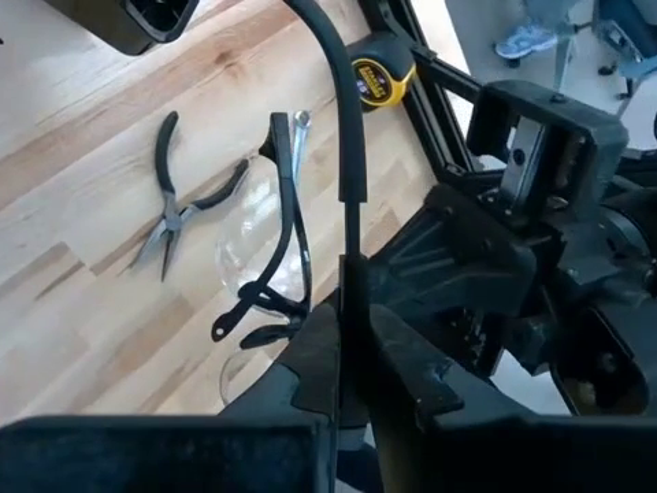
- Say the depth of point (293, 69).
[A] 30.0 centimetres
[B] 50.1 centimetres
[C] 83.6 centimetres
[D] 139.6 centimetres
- B
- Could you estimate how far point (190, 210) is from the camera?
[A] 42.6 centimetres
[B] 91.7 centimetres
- A
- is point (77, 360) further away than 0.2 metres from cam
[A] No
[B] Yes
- B
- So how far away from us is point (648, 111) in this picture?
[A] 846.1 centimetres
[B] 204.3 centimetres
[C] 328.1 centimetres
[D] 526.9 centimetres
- C
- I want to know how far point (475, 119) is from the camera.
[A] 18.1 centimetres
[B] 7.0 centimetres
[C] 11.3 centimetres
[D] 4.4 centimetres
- A
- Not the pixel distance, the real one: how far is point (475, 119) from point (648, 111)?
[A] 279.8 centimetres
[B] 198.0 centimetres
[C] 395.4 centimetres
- C
